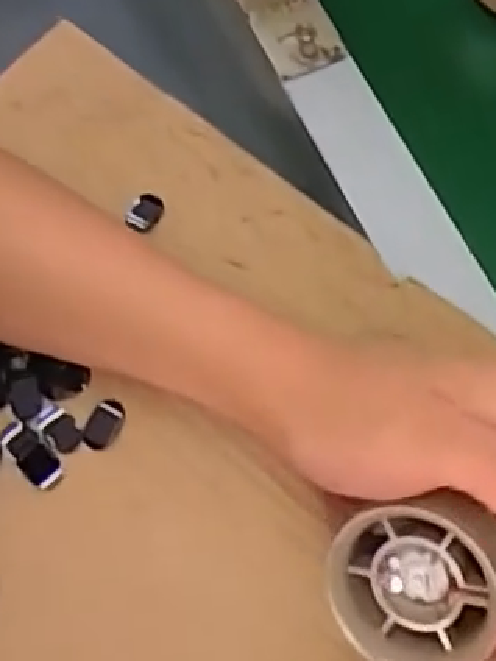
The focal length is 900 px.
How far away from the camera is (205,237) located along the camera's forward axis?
41.4cm

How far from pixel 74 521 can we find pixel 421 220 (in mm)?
234

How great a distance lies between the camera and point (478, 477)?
0.28 meters

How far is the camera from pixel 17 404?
15.40 inches

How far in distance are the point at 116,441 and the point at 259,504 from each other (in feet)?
0.21

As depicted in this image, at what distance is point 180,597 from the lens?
0.37 metres

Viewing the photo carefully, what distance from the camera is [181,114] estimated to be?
429 millimetres

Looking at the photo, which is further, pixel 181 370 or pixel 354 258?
pixel 354 258

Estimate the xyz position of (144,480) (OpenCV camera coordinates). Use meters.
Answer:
(-0.041, 0.059, 0.381)

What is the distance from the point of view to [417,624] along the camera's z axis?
0.31m

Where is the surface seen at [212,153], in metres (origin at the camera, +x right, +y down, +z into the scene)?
(-0.017, -0.084, 0.423)

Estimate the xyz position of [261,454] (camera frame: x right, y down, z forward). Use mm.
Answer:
(6, 48, 377)

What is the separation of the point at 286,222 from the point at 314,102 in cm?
7.5

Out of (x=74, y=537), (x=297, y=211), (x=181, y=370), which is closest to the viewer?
(x=181, y=370)

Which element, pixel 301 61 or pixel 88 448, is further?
pixel 301 61

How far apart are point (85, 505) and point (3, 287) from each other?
9.3 cm

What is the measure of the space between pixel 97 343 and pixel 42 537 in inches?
3.22

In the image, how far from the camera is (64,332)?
14.05 inches

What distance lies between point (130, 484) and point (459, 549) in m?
0.14

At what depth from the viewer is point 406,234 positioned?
48.9 centimetres

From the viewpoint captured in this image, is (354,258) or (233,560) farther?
(354,258)

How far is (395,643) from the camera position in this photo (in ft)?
1.04

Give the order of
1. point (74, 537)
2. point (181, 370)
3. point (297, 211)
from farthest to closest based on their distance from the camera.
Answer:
point (297, 211) > point (74, 537) > point (181, 370)
